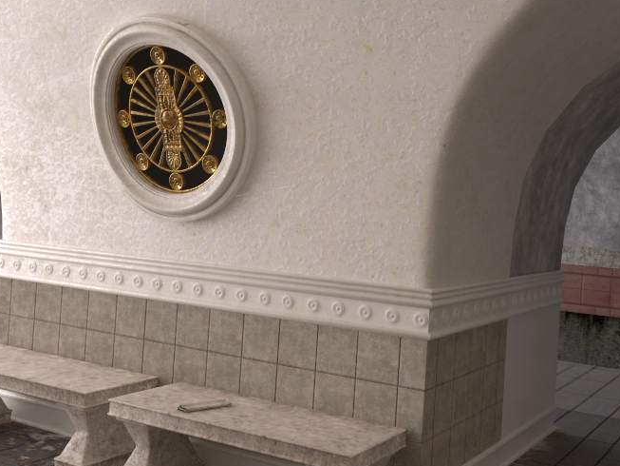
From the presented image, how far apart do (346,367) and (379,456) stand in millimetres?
587

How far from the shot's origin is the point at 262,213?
482cm

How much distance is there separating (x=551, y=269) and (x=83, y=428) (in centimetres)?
348

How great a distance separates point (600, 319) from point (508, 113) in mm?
8086

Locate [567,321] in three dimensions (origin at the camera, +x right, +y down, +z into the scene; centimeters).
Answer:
(370, 127, 1213)

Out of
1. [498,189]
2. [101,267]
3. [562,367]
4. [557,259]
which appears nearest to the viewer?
[498,189]

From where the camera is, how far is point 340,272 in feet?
15.1

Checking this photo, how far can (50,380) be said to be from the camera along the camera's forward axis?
4972mm

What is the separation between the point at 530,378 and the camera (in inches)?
234

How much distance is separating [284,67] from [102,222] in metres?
1.77

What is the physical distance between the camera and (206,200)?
4890mm

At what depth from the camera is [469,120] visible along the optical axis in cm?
423

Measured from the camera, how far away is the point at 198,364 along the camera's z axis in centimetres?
509

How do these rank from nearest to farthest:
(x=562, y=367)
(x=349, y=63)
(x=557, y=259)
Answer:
(x=349, y=63), (x=557, y=259), (x=562, y=367)

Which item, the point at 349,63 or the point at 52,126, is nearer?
the point at 349,63

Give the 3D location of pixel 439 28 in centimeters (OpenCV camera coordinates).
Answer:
(61, -97, 395)

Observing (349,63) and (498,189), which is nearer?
(349,63)

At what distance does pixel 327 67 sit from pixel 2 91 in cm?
258

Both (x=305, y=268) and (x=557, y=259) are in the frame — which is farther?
(x=557, y=259)

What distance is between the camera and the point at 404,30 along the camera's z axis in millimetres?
4041

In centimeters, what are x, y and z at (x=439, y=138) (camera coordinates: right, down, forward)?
(64, -47, 416)

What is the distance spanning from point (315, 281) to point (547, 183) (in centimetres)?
210

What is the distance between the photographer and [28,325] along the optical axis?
19.2 ft
